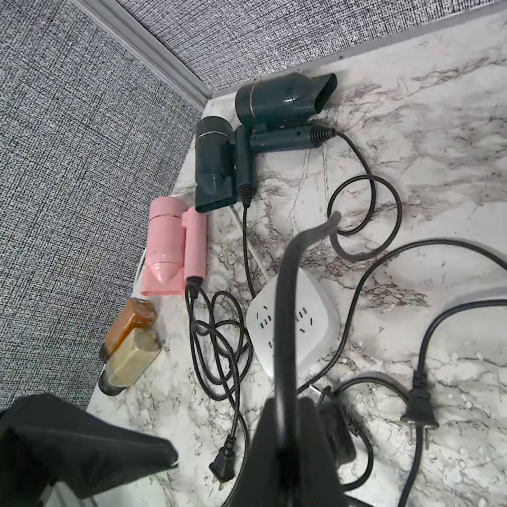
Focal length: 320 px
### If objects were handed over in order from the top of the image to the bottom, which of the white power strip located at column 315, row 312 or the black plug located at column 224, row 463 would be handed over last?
the black plug

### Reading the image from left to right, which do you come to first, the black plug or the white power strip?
the black plug

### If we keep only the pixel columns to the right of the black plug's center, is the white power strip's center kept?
yes

